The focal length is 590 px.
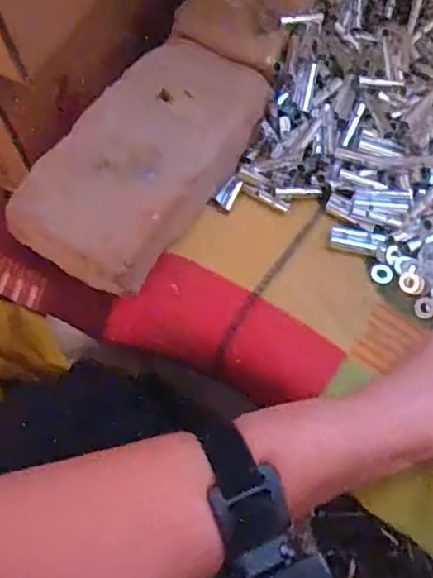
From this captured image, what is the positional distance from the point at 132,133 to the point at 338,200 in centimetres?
17.7

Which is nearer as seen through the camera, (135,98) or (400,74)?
(135,98)

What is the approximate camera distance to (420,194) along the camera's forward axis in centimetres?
47.9

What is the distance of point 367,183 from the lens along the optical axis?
491 millimetres

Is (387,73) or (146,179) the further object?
(387,73)

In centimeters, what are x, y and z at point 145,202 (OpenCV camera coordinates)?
(-5.4, -6.6, 45.3)

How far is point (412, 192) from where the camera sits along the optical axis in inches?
19.09

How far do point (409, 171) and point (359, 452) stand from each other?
269mm

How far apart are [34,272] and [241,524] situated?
27.6 centimetres

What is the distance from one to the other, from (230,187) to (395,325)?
173mm

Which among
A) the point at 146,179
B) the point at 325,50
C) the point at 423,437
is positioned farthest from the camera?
the point at 325,50

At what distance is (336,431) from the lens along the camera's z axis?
315 mm

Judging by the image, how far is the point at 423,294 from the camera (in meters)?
0.454

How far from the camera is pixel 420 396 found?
1.065 ft

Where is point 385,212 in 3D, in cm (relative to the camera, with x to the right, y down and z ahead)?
(13.8, -6.2, 48.1)

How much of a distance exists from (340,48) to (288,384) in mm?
305

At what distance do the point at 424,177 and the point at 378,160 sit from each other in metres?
0.040

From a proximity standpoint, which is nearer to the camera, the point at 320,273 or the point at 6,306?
the point at 320,273

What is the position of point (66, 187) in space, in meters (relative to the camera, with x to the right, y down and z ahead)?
(-0.112, -0.076, 0.445)

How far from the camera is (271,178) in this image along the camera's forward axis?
1.621 feet

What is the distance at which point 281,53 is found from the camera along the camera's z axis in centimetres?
51.7

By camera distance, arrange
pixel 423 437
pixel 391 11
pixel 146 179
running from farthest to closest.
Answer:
1. pixel 391 11
2. pixel 146 179
3. pixel 423 437

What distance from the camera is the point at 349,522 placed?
0.588 metres
